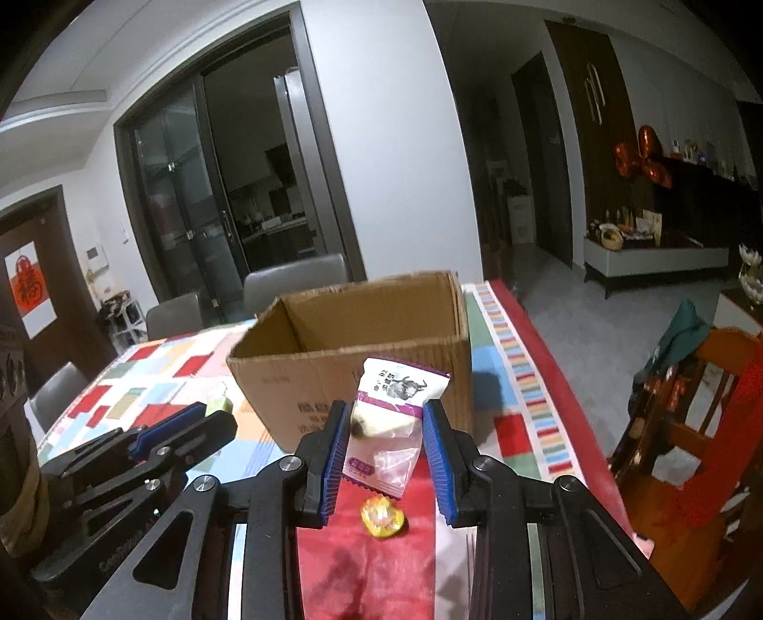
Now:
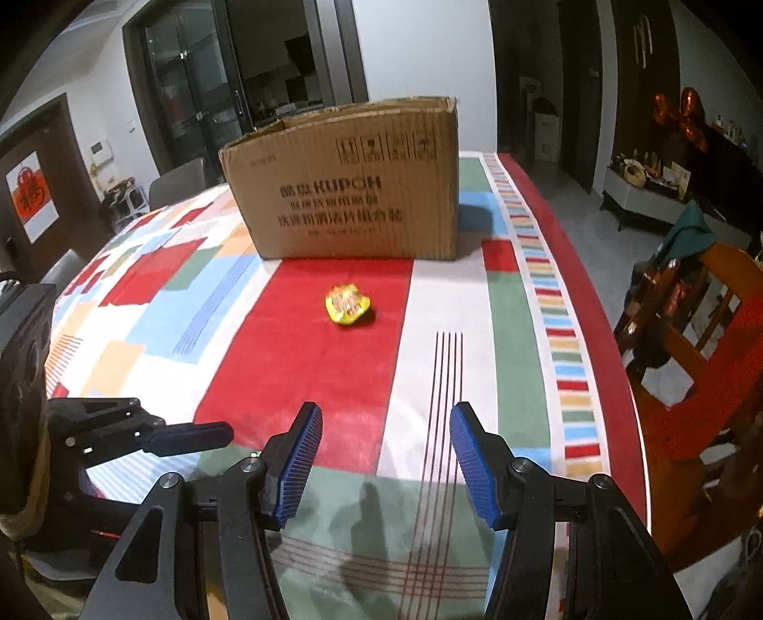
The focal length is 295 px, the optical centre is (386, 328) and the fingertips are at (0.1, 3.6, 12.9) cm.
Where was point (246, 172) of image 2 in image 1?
[259, 387]
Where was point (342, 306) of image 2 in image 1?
[379, 521]
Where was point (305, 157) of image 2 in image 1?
[321, 382]
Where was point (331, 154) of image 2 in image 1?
[348, 382]
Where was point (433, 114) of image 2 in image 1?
[451, 345]
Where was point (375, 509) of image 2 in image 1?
out of view
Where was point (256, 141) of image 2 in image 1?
[266, 360]
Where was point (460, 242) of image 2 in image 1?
[474, 427]
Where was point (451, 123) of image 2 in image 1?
[470, 348]
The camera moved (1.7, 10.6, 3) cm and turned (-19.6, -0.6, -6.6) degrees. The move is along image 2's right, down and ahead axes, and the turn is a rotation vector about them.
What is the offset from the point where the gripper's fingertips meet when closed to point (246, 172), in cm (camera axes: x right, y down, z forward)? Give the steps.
Same point in image 1: (259, 387)
Lens distortion: too large to triangulate
Depth ≈ 24.2 cm
Right of the camera ≈ -14.0 cm
Down from the camera ≈ -15.7 cm
Offset = (right, down, depth) - fingertips = (-14.0, -15.7, 24.2) - (0.1, 3.6, 12.9) = (-14.1, -19.3, 11.3) cm
Between the fingers? no
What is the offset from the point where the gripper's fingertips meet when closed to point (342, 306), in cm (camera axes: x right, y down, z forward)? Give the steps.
Same point in image 1: (379, 521)
Lens distortion: too large to triangulate
Depth ≈ 23.7 cm
Right of the camera = (x - centre x) × depth / focal length = (342 - 386) × 23.7 / 295 = -3.5 cm
Down from the camera = (y - centre y) × depth / focal length = (306 - 328) × 23.7 / 295 = -1.8 cm
Offset = (right, down, depth) - fingertips = (-3.5, -1.8, 23.7) - (0.1, 3.6, 12.9) = (-3.6, -5.4, 10.8) cm
Between the fingers? no
